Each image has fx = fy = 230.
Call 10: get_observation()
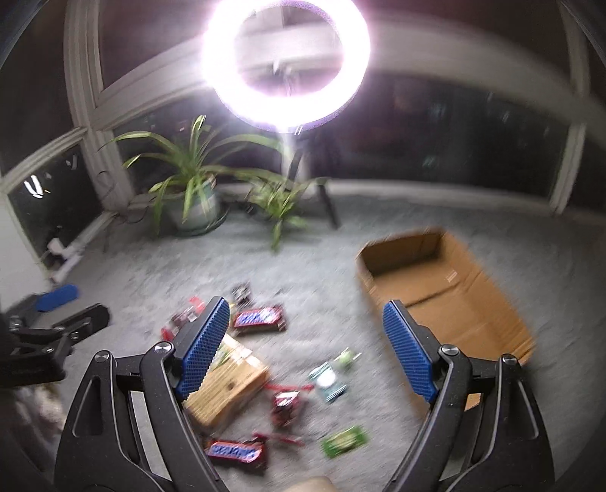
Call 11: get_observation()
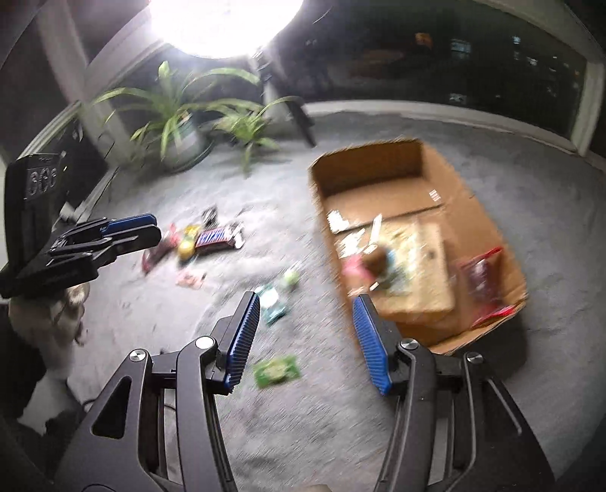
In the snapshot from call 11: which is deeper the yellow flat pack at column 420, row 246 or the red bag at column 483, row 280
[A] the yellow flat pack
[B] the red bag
[A] the yellow flat pack
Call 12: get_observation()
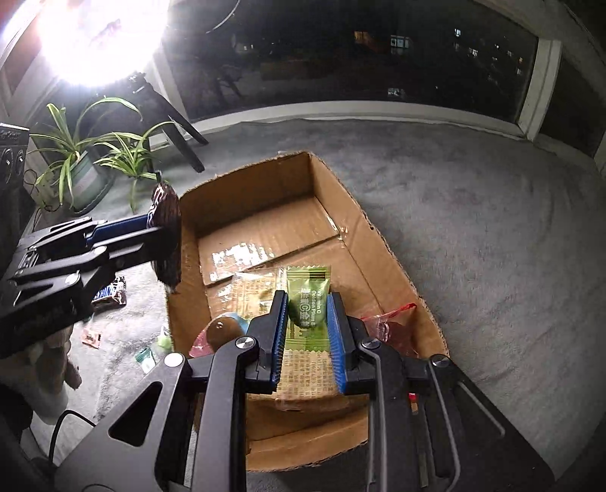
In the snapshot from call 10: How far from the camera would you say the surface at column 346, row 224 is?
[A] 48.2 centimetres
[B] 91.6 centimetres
[A] 48.2 centimetres
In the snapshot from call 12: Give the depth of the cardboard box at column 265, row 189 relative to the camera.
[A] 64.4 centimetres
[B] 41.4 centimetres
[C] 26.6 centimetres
[C] 26.6 centimetres
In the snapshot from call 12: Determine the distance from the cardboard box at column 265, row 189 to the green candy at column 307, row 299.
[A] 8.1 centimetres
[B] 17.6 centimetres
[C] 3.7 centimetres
[B] 17.6 centimetres
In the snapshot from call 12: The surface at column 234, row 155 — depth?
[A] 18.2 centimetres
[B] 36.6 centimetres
[B] 36.6 centimetres
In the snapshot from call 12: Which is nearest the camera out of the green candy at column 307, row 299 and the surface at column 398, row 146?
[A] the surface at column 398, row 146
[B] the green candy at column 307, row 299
[B] the green candy at column 307, row 299
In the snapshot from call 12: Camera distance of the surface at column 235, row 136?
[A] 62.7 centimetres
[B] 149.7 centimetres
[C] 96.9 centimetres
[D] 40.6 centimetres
[D] 40.6 centimetres
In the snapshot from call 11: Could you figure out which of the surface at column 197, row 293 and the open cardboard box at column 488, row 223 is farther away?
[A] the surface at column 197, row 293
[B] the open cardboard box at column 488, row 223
[A] the surface at column 197, row 293
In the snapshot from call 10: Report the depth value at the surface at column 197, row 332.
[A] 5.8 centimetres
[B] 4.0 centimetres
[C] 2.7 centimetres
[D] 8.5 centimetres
[D] 8.5 centimetres
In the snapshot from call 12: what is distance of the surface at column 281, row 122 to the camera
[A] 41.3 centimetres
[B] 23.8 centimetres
[A] 41.3 centimetres
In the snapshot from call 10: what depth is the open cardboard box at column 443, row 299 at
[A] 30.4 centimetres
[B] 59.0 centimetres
[A] 30.4 centimetres
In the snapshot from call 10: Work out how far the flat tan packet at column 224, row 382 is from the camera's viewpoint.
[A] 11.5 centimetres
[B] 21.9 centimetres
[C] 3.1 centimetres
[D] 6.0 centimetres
[B] 21.9 centimetres
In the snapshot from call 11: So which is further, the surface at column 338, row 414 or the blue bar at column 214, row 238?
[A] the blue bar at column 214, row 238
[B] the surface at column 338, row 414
[A] the blue bar at column 214, row 238
